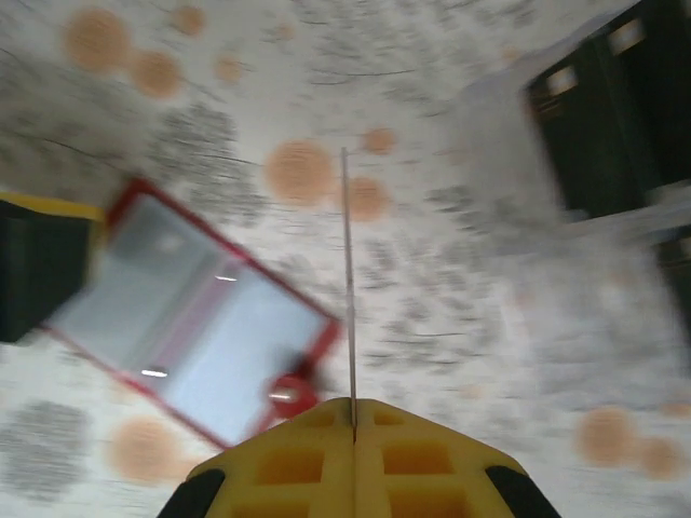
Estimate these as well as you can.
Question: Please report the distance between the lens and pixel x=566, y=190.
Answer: 0.242 m

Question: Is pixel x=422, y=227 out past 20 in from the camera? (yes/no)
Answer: no

